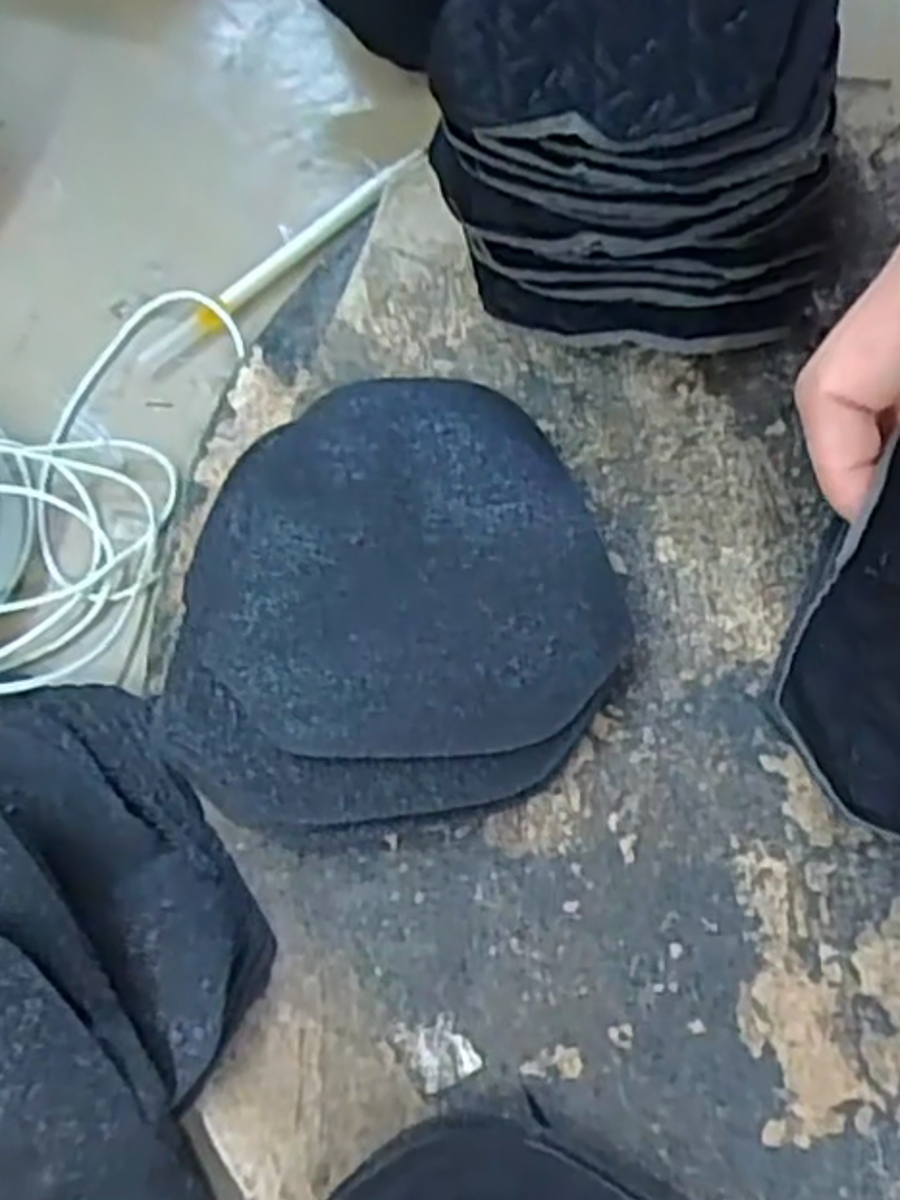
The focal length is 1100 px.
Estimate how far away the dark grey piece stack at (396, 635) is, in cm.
27.0
